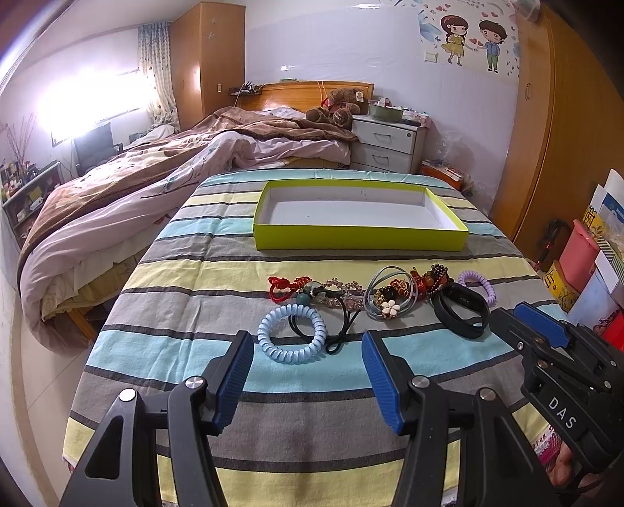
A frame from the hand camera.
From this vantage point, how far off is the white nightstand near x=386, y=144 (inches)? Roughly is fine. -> 47 inches from the camera.
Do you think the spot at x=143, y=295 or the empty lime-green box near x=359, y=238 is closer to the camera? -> The closer one is the spot at x=143, y=295.
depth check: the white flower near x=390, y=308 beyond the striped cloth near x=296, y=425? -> yes
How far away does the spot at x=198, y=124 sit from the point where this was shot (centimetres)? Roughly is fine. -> It's roughly 178 centimetres from the lens.
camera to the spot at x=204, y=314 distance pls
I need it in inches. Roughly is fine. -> The depth is 8 inches.
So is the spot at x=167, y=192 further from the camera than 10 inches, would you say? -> yes
